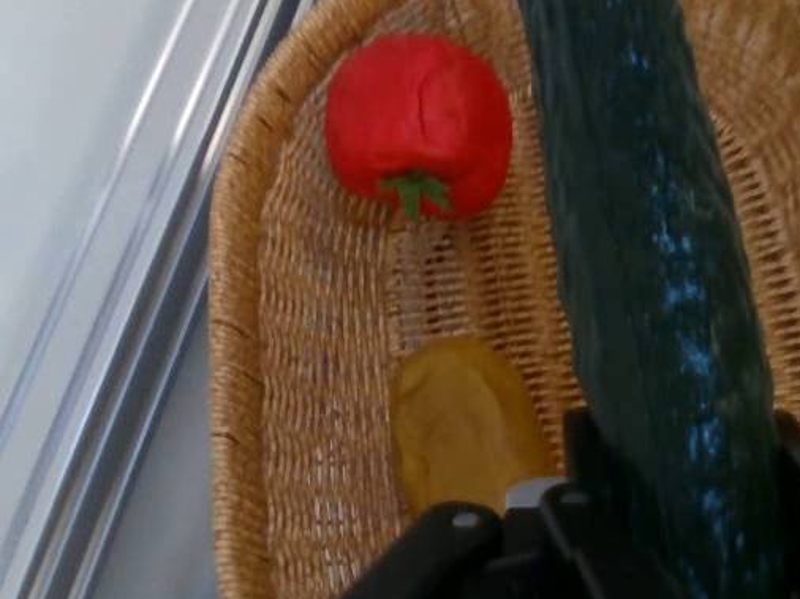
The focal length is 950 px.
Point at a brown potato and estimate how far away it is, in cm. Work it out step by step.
Pixel: (459, 427)
Edge pixels: (390, 431), (540, 419)
Span in pixels = √((540 − 390)² + (431 − 419)²) = 150 px
Real span ≈ 5.2 cm
Distance = focal length × real span / span in pixels = 950 × 5.2 / 150 = 32.9 cm
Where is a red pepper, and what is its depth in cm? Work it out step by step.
Pixel: (416, 124)
Edge pixels: (326, 119), (512, 131)
Span in pixels = √((512 − 326)² + (131 − 119)²) = 186 px
Real span ≈ 7.4 cm
Distance = focal length × real span / span in pixels = 950 × 7.4 / 186 = 37.8 cm
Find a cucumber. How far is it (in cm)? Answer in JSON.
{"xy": [649, 253], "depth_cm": 15.5}
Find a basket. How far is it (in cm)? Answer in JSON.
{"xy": [253, 331], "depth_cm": 35.9}
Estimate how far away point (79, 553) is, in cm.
44.3
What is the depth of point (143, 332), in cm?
47.5
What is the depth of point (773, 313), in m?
0.36
